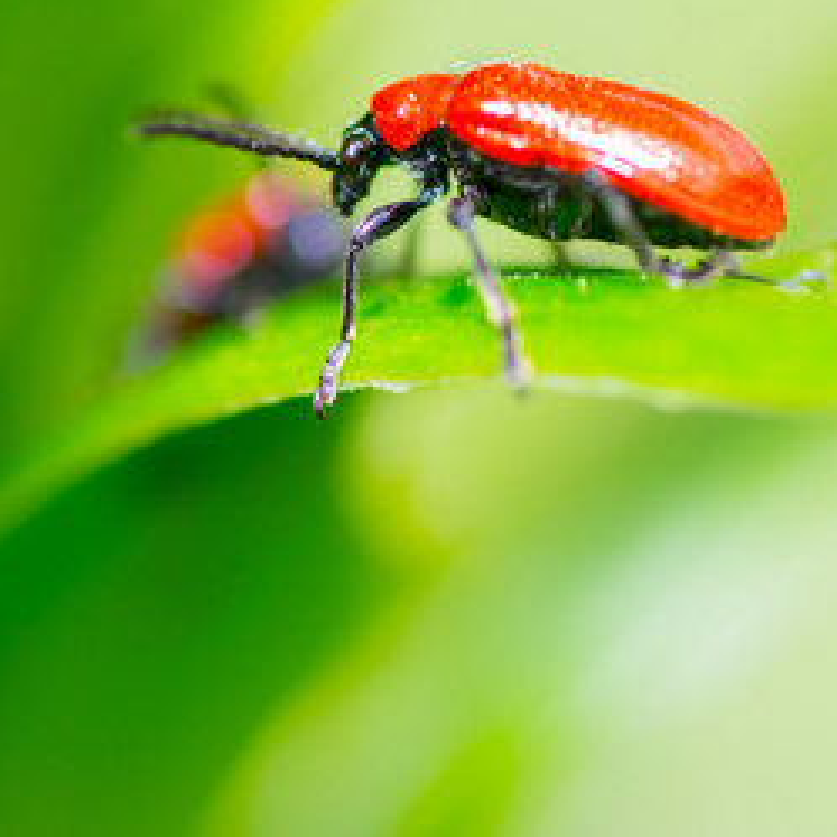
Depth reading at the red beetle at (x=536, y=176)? 38 millimeters.
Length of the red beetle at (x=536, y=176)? Roughly 10 millimeters at its longest.
